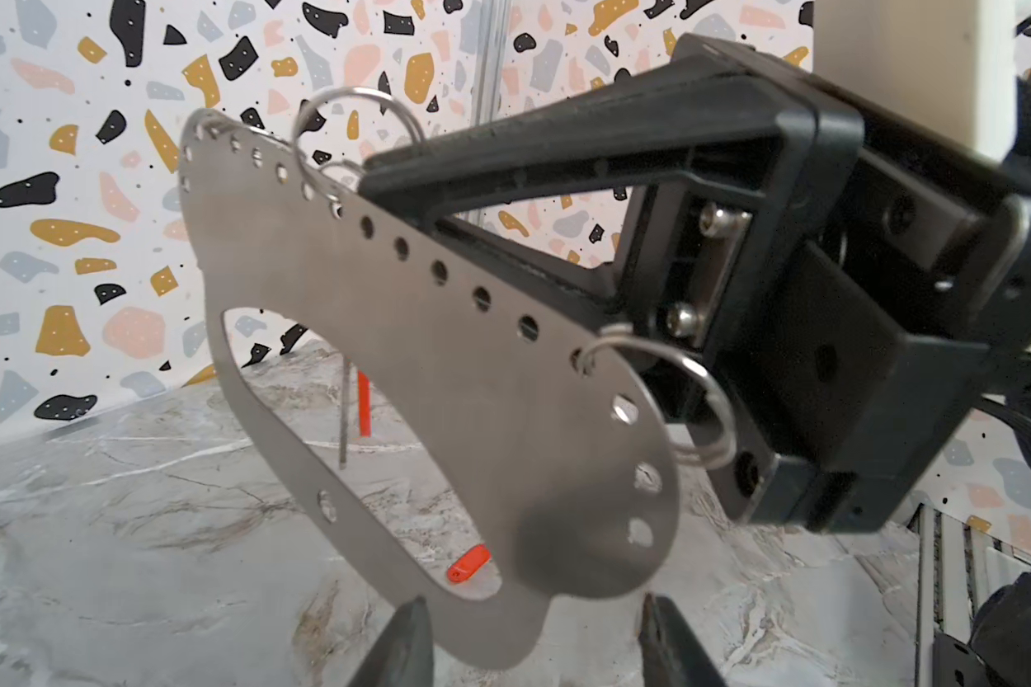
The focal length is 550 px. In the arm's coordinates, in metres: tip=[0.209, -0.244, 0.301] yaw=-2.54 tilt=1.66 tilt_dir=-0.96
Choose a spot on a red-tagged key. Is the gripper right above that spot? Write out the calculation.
Red-tagged key: pixel (464, 569)
Spot straight below the gripper: below the picture
Offset right in the picture: about -0.010 m
Offset up in the picture: about 0.294 m
Picture right, in the arm's axes = (cos(yaw), sin(yaw)) = (cos(-2.54), sin(-2.54)) = (-0.824, -0.566)
Picture up, in the arm's axes = (-sin(yaw), cos(yaw)) = (0.566, -0.824)
Move = offset right * picture right + offset up * picture up = -0.010 * (-0.824, -0.566) + 0.294 * (0.566, -0.824) = (0.175, -0.237) m
New position = tip + move = (0.209, -0.244) + (0.175, -0.237) = (0.384, -0.481) m
Length of the move = sqrt(0.175^2 + (-0.237)^2) = 0.295 m
Lined up (within 0.02 m)? 0.295 >= 0.02, so no
